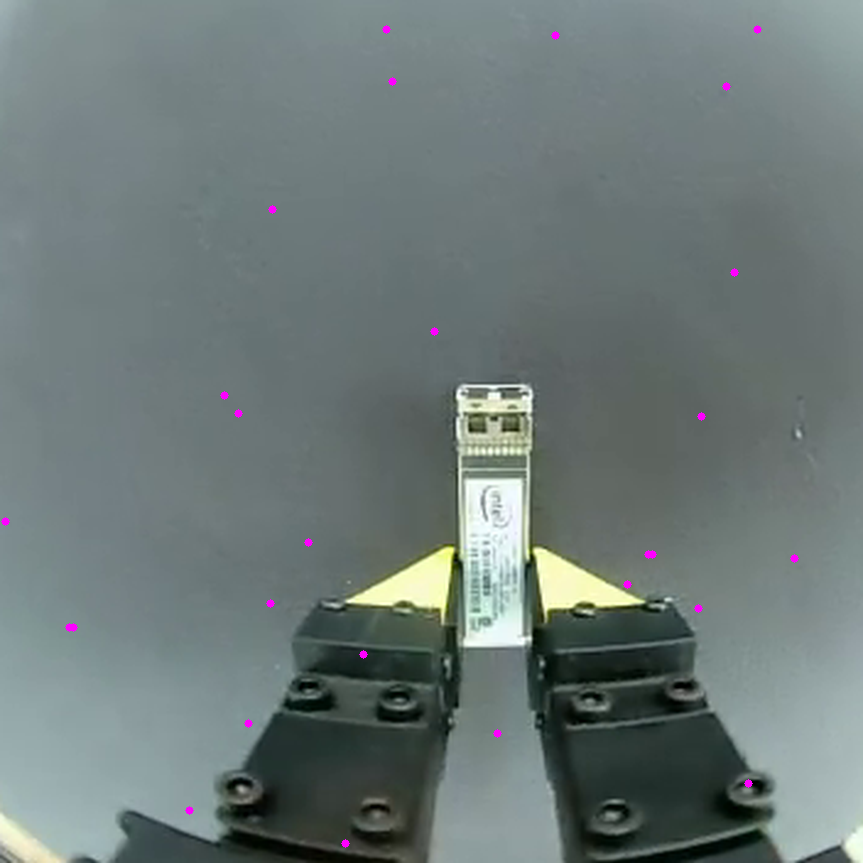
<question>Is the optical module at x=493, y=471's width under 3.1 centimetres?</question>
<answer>Yes.</answer>
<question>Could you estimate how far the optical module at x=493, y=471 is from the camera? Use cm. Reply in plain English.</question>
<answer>Maybe 10.1 centimetres.</answer>
